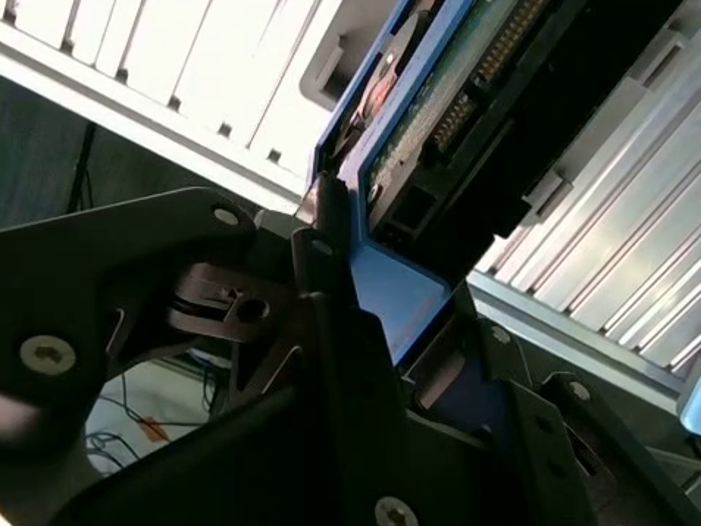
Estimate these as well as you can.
> Quick one: depth of the spot at pixel <401, 341>? Roughly is fine. Answer in a sentence.
The depth of the spot at pixel <401, 341> is 14 cm.
> I'm trying to figure out if the spot at pixel <598, 348> or the spot at pixel <468, 450> is closer to the camera. Which? Answer in a sentence.
Between the spot at pixel <598, 348> and the spot at pixel <468, 450>, the one closer to the camera is the spot at pixel <468, 450>.
> How much farther into the scene does the spot at pixel <481, 110> lie than the spot at pixel <2, 301>? Roughly is fine. Answer in a sentence.
The depth gap between the spot at pixel <2, 301> and the farther spot at pixel <481, 110> is 5 cm.
> Depth-wise, which is further back, the spot at pixel <512, 99> or the spot at pixel <22, 131>? Answer in a sentence.
Of the spot at pixel <512, 99> and the spot at pixel <22, 131>, the one farther from the camera is the spot at pixel <22, 131>.
> how far apart the spot at pixel <401, 341> and the spot at pixel <468, 450>
Roughly is fine. Answer in a sentence.
The Euclidean distance from the spot at pixel <401, 341> to the spot at pixel <468, 450> measures 5 cm.
> Can you estimate how far the spot at pixel <598, 348> is from the spot at pixel <2, 301>? Roughly is fine. Answer in a sentence.
The vector from the spot at pixel <2, 301> to the spot at pixel <598, 348> has a length of 52 cm.
